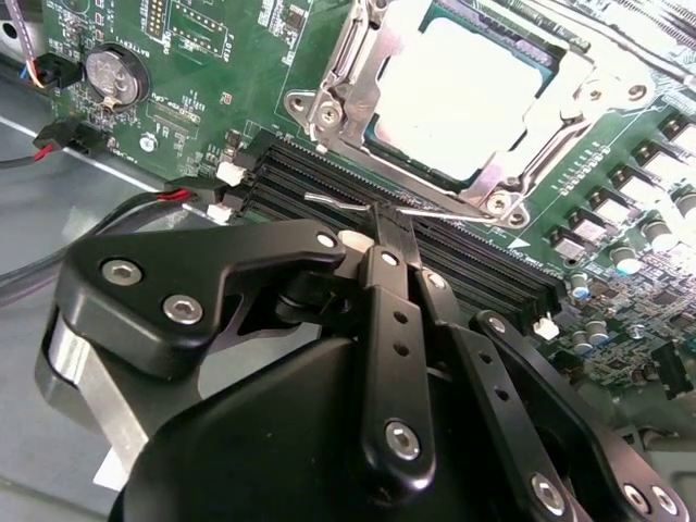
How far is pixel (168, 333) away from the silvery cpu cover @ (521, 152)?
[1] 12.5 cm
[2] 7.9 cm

1

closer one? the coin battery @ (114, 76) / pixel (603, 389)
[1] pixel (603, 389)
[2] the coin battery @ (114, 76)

2

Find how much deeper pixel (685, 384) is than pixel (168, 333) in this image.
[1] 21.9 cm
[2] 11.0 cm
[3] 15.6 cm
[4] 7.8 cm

2

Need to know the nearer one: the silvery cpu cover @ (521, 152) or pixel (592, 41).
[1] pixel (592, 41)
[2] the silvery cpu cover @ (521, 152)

1

